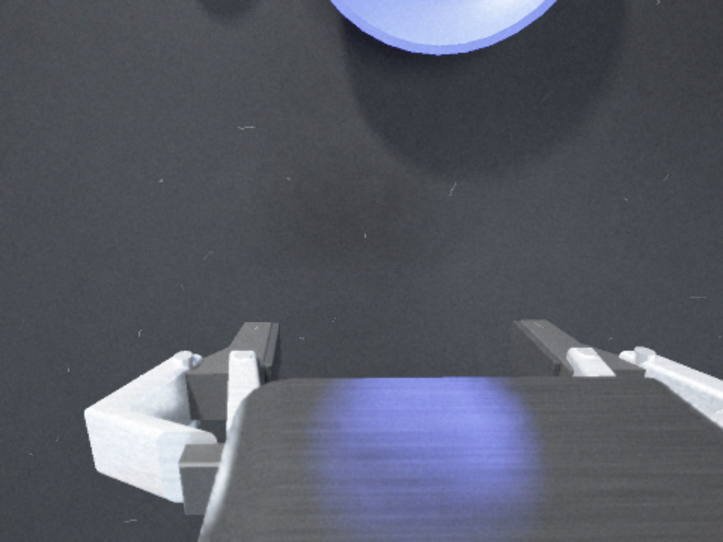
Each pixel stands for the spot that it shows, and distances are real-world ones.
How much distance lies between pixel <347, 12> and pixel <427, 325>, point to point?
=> About 0.142 m
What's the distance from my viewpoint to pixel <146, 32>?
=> About 0.166 m
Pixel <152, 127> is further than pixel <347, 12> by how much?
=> About 0.023 m
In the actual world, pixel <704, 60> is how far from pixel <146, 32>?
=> About 0.230 m
